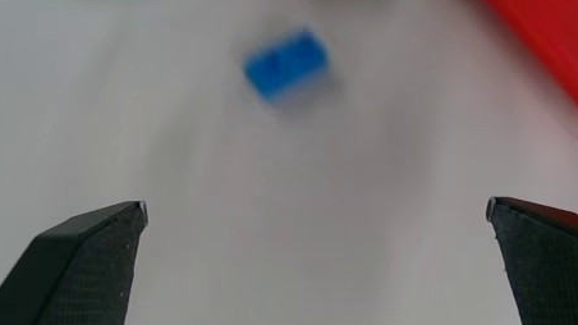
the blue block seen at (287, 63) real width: 2 centimetres
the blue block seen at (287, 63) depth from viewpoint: 22 centimetres
